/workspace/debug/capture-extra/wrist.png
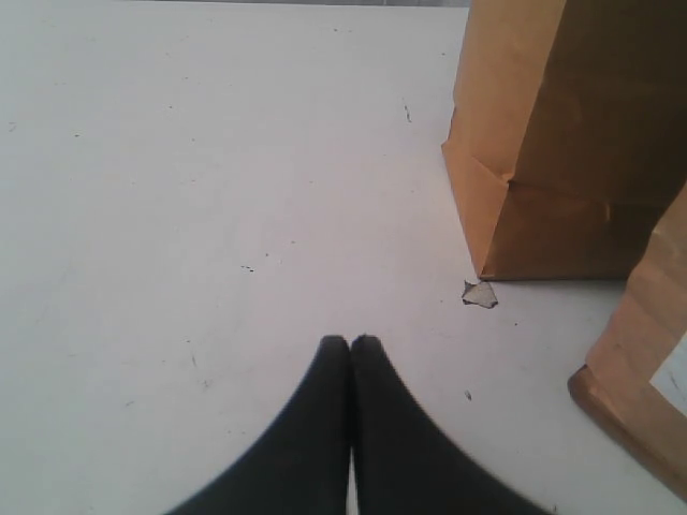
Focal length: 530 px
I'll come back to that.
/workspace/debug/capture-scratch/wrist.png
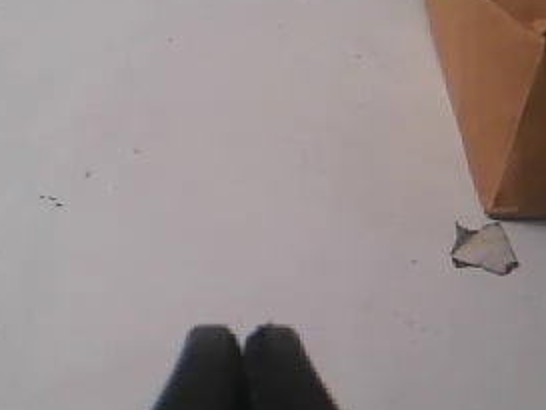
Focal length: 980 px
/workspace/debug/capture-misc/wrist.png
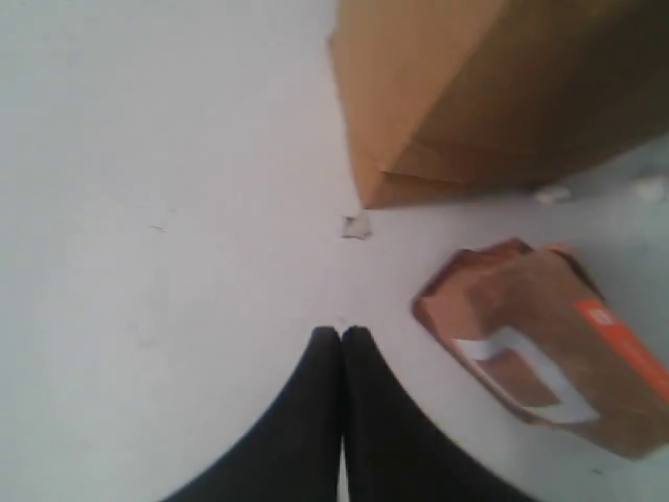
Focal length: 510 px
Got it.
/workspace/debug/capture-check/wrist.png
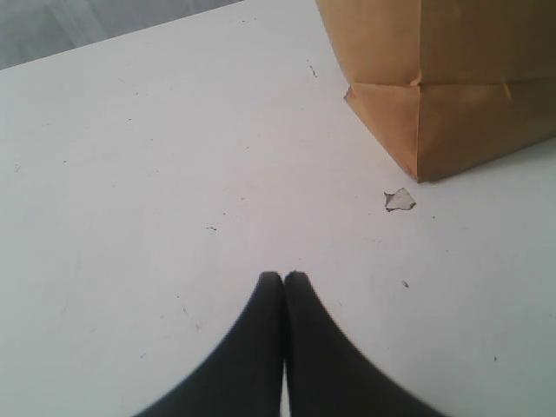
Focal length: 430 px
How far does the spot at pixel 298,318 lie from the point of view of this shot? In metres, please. 0.090 metres
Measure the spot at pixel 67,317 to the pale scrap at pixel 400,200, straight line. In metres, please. 0.242 metres
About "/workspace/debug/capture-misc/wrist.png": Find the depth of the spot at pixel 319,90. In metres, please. 0.402 metres
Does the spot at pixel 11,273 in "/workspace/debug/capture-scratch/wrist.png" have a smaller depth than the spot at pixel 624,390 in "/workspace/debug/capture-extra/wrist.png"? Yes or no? no
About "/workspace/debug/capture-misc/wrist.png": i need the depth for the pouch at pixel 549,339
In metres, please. 0.235 metres
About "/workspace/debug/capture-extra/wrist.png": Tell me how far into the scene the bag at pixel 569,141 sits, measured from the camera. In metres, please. 0.254 metres
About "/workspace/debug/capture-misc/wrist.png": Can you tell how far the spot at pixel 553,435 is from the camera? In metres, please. 0.358 metres
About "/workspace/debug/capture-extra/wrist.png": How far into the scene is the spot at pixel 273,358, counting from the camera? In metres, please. 0.276 metres
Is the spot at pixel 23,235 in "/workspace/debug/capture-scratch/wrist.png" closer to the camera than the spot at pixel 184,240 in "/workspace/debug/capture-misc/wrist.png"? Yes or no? yes
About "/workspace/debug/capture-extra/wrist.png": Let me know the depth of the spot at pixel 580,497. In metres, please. 0.228 metres
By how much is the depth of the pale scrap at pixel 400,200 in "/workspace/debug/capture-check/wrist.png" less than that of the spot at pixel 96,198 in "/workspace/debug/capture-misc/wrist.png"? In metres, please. 0.068 metres
